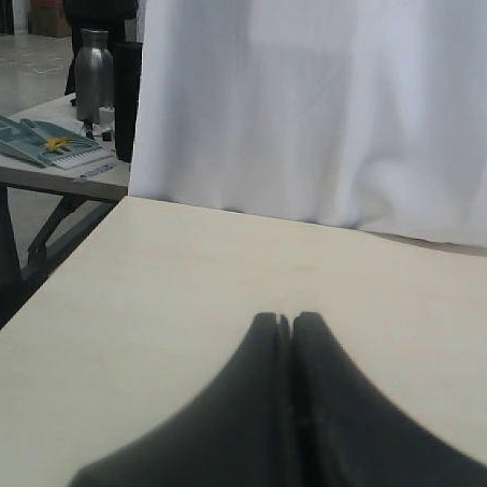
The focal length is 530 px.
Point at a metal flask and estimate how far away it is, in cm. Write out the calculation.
Position in the image: (95, 59)
Edges: (94, 29), (94, 123)
Size in pixels = 123 - 29 = 94 px
Real size: about 15.1 cm
Depth = focal length * real size / size in pixels = 530 * 15.1 / 94 = 85.1 cm
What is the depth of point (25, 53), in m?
3.689
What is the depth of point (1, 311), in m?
0.514
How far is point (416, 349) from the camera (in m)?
0.463
